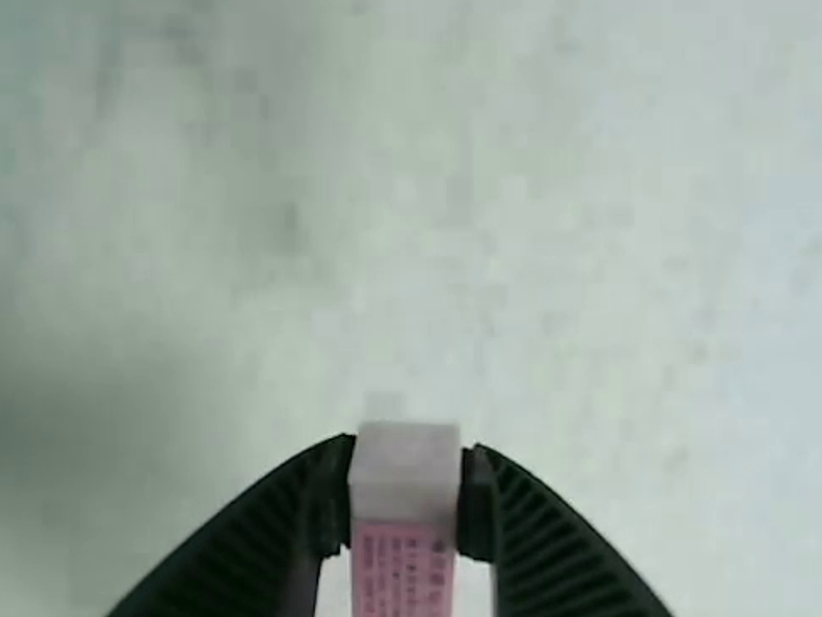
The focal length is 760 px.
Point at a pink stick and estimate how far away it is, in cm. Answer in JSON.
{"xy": [401, 609], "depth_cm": 13.3}
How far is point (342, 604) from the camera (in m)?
0.242
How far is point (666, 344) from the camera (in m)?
0.211
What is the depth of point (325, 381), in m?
0.218
